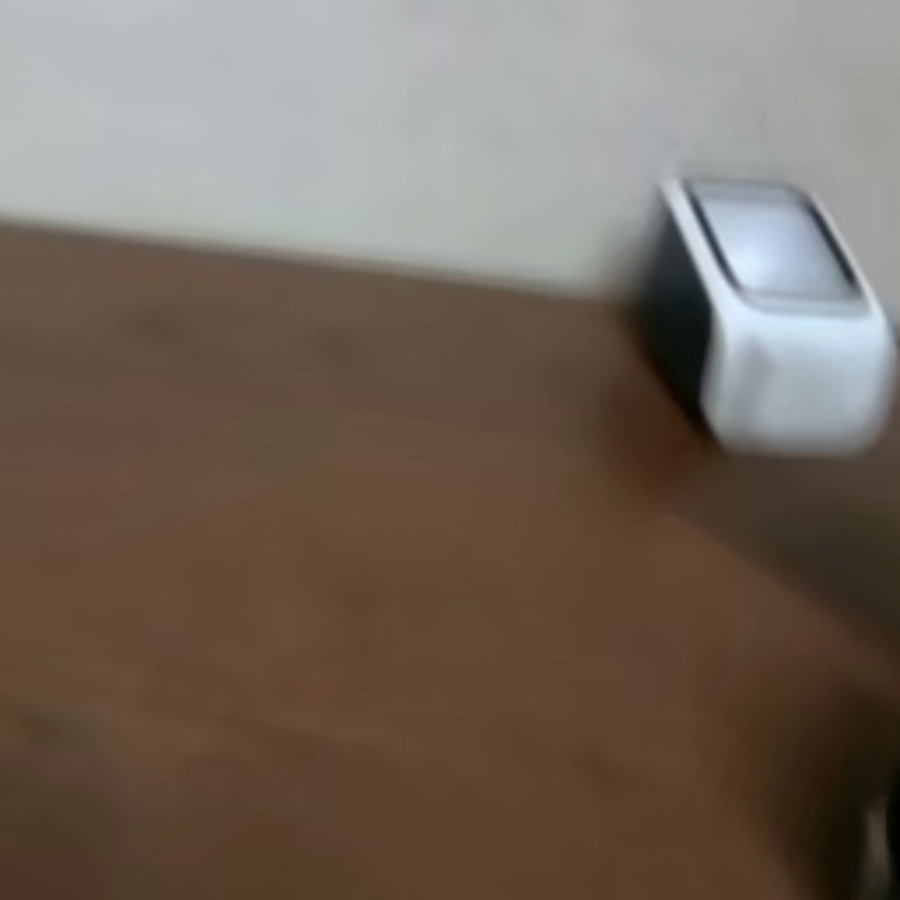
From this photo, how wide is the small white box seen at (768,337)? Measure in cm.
It measures about 11.7 centimeters.
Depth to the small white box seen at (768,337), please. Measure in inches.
Somewhere near 19.6 inches.
